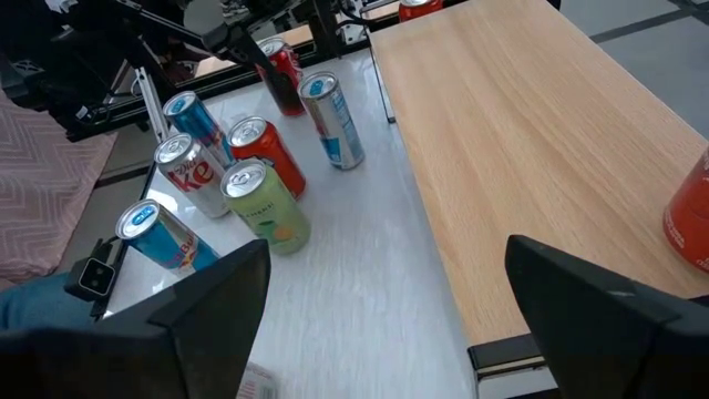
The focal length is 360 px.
Counting pixel rows from the top of the image, which of the green can seen at (x=259, y=200) or the silver can seen at (x=318, y=89) has the lower row index?
(A) the silver can
(B) the green can
(A) the silver can
If a spotlight sweeping sideways lit the silver can seen at (x=318, y=89) first and then the blue can seen at (x=149, y=227), which way was it moving, right or left?
(A) left
(B) right
(A) left
To get the blue can seen at (x=149, y=227) out of the picture by the shortest sideways route, do I slide it left or right?
(A) right
(B) left
(B) left
Scanning the photo bottom row first and moving up, which gets encountered later, the green can seen at (x=259, y=200) or the red can seen at (x=255, y=139)?
(A) the green can
(B) the red can
(B) the red can
